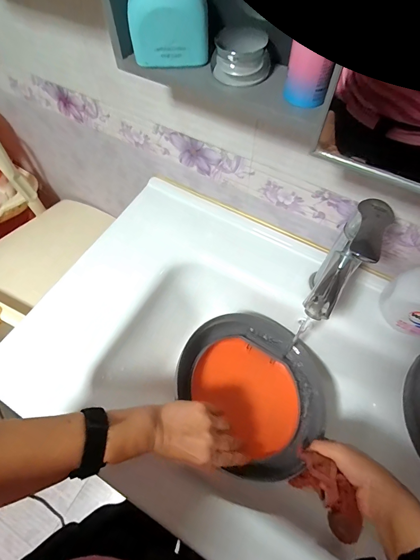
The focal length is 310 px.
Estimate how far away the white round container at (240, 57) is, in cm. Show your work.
Endpoints: (211, 60), (270, 60)
Actual span: about 6.6 cm
Apparent span = 270 - 211 = 59 px
Depth = focal length * actual span / apparent span = 310 * 6.6 / 59 = 34.7 cm
